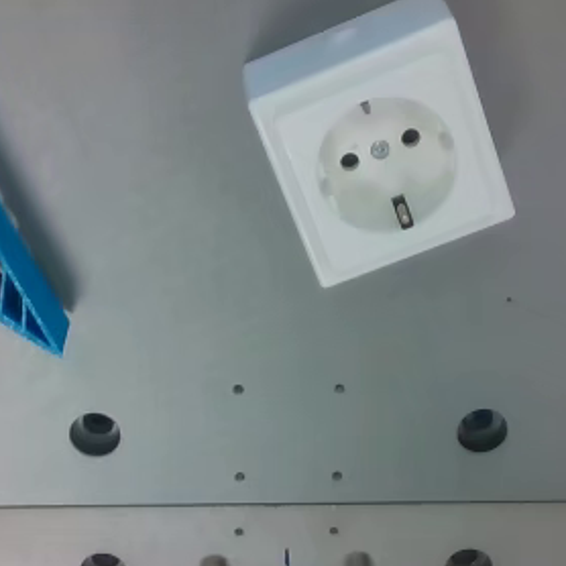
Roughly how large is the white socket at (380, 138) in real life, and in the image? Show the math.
True size ≈ 7.2 cm
Edges: (337, 27), (423, 249)
Size in the image = √((423 - 337)² + (249 - 27)²) = 238 px
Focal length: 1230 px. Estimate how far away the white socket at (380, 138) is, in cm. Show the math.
Depth = focal length · true size / size in the image = 1230 · 7.2 / 238 = 37.2 cm
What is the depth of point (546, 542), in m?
0.470
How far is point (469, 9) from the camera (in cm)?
37.9
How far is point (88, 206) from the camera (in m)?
0.405
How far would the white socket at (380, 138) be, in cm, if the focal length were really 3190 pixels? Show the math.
Depth = focal length · true size / size in the image = 3190 · 7.2 / 238 = 96.5 cm
